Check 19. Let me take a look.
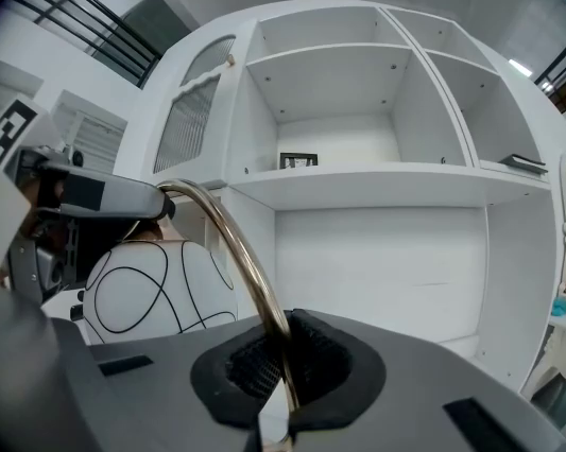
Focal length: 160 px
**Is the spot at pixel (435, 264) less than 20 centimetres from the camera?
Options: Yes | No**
No

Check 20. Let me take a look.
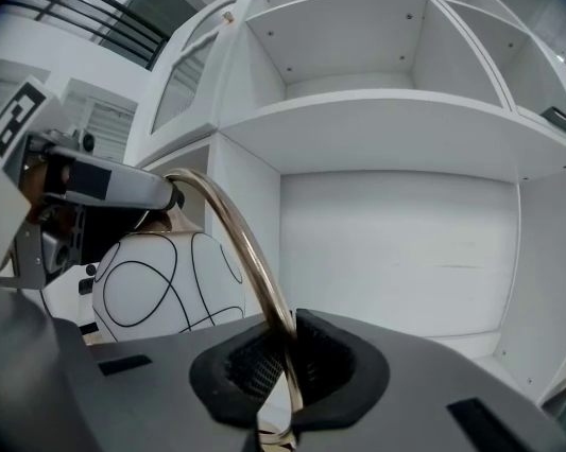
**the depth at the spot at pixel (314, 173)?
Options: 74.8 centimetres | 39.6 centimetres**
39.6 centimetres

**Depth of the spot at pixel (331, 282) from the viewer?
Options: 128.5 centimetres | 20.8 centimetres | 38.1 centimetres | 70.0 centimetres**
38.1 centimetres

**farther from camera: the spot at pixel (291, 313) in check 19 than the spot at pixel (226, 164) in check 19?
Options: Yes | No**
No

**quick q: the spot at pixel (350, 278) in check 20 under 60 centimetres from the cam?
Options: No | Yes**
Yes

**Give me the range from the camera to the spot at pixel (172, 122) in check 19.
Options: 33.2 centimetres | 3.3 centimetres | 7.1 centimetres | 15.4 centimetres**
33.2 centimetres

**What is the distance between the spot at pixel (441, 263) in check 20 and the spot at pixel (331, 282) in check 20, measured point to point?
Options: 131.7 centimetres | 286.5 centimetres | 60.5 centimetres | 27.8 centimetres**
27.8 centimetres

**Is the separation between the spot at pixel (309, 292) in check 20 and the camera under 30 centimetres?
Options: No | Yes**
No

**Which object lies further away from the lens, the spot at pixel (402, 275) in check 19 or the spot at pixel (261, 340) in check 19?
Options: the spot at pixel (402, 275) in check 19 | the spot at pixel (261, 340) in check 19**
the spot at pixel (402, 275) in check 19

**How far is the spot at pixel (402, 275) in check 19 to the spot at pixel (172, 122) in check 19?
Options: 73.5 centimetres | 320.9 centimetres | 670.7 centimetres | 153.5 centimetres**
73.5 centimetres

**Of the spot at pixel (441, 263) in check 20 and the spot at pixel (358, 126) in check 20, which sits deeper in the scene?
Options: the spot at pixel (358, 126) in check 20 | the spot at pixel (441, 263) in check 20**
the spot at pixel (441, 263) in check 20

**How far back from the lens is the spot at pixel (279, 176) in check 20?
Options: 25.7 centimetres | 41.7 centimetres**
41.7 centimetres

